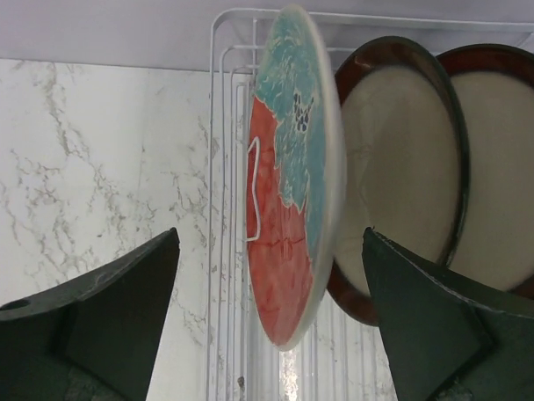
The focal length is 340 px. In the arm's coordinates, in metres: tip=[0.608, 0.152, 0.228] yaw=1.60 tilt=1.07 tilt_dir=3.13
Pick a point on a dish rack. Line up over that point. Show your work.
Dish rack: pixel (338, 363)
Spot straight below the gripper: (252, 251)
Offset right in the image ≈ 0.087 m
Offset up in the image ≈ -0.111 m
Image right, in the arm's axes = (cos(yaw), sin(yaw)) = (cos(1.60), sin(1.60)) = (-0.029, 1.000)
Image up, in the arm's axes = (-sin(yaw), cos(yaw)) = (-1.000, -0.029)
Move = offset right · image right + offset up · image up = 0.087 · (-0.029, 1.000) + (-0.111) · (-1.000, -0.029) = (0.108, 0.090) m
Goal = tip + move = (0.608, 0.152) + (0.108, 0.090) = (0.716, 0.242) m
Length of the move = √(0.108² + 0.090²) = 0.141 m
Already lined up (within 0.02 m)? 0.141 ≥ 0.02, so no
